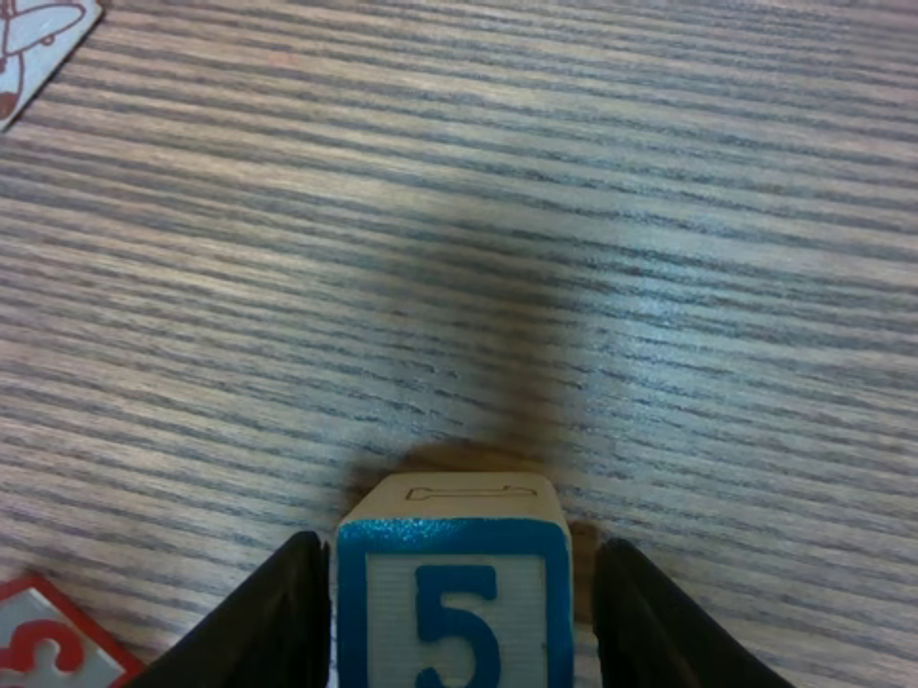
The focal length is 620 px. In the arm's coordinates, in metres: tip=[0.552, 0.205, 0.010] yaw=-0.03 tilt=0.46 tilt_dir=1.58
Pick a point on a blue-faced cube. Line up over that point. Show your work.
Blue-faced cube: at (454, 537)
Spot straight below the gripper: (475, 568)
Gap right in the picture ~ -0.002 m
Gap up in the picture ~ 0.010 m
Picture right, in the arm's axes = (cos(yaw), sin(yaw)) = (cos(-0.03), sin(-0.03)) = (1.000, -0.030)
Picture up, in the arm's axes = (-sin(yaw), cos(yaw)) = (0.030, 1.000)
Move = gap right * picture right + gap up * picture up = -0.002 * (1.000, -0.030) + 0.010 * (0.030, 1.000) = (-0.002, 0.010) m
Target = tip + move = (0.552, 0.205) + (-0.002, 0.010) = (0.550, 0.215) m
Length of the move = sqrt((-0.002)**2 + 0.010**2) = 0.010 m
Lined up before moving (within 0.02 m)? 0.010 < 0.02, so yes
